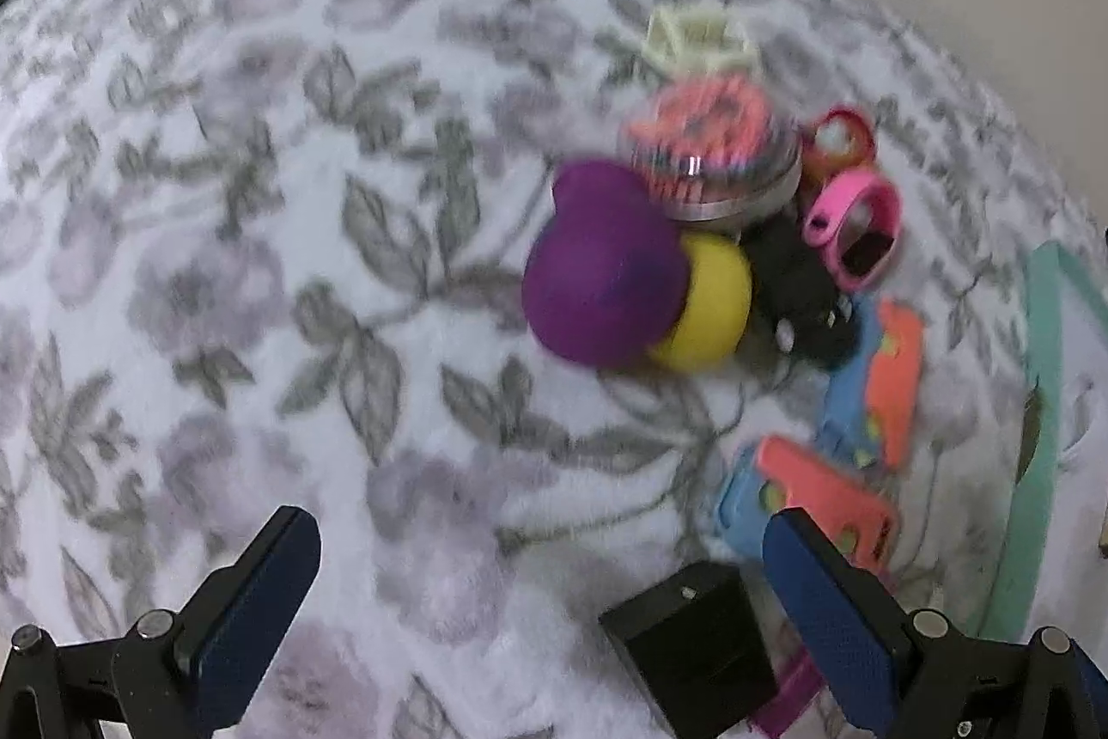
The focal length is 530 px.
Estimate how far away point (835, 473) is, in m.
0.163
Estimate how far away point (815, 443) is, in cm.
18.6
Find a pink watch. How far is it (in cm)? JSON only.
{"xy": [852, 245], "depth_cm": 20.9}
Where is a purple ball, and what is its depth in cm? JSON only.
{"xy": [605, 284], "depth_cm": 13.7}
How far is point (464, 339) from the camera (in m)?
0.182
